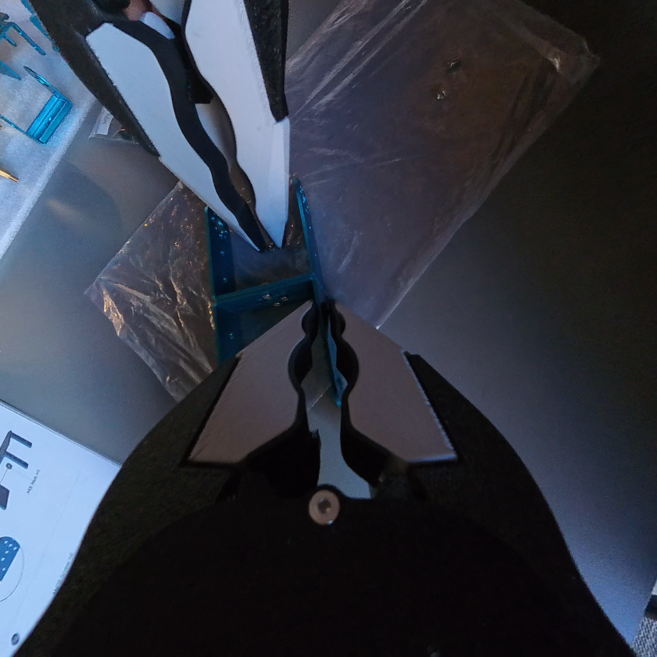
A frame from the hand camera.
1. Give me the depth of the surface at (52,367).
Looks like 18.8 cm.
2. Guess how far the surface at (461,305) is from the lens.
Around 14.3 cm.
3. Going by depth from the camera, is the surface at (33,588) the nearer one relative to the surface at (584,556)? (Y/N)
N
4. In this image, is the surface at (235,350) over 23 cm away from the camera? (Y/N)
N
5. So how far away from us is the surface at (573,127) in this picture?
Roughly 14.8 cm.
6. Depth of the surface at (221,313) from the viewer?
Looks like 14.8 cm.
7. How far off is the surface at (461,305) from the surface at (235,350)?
12.4 cm
